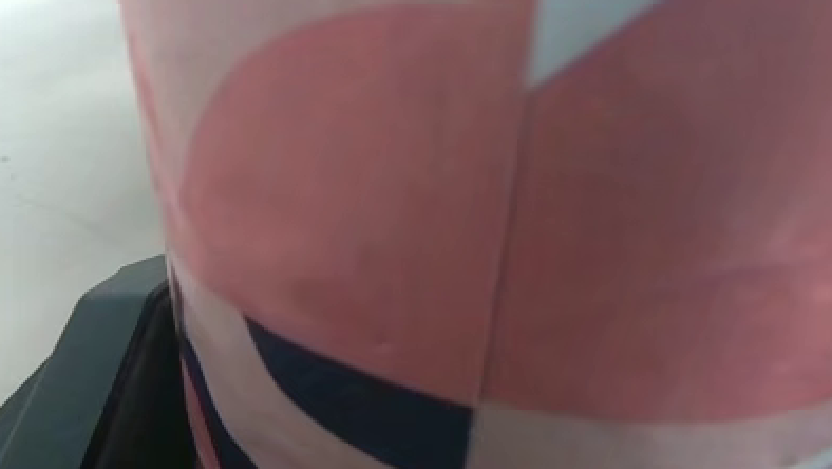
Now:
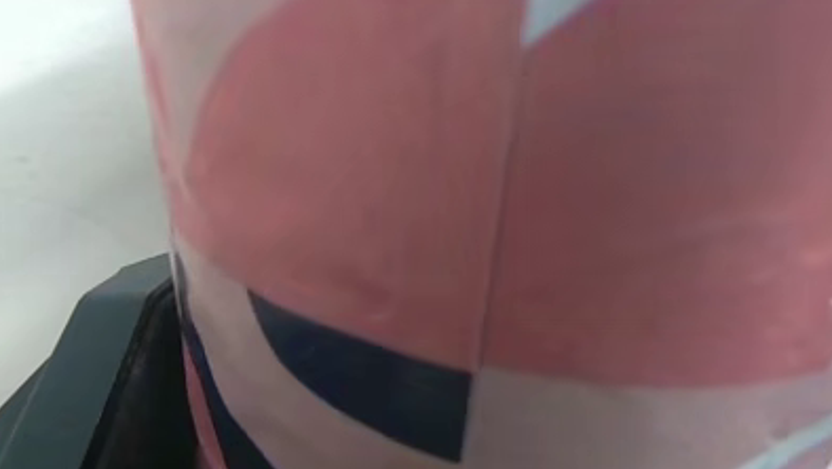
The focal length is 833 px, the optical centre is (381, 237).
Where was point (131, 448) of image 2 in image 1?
on the gripper
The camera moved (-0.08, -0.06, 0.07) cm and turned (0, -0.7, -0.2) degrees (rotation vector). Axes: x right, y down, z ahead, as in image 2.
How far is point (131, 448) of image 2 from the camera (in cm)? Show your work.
In image 1: it moves with the camera, so can't triangulate
Depth by eye ≈ 6.5 cm
